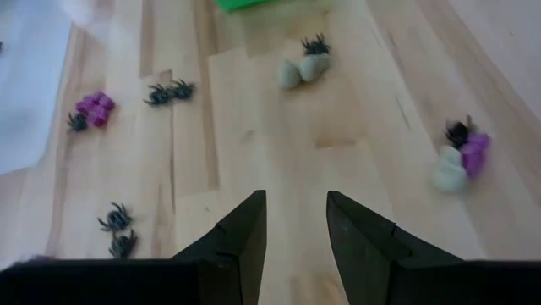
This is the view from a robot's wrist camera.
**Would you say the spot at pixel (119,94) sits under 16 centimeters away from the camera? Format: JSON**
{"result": false}

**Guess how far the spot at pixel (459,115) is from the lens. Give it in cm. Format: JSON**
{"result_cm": 21.6}

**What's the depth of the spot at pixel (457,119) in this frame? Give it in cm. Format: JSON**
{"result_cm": 21.5}

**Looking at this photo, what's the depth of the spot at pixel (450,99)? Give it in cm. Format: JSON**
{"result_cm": 22.2}

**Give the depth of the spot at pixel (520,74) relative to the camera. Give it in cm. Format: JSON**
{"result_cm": 21.7}

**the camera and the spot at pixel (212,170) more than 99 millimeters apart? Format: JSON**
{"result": true}

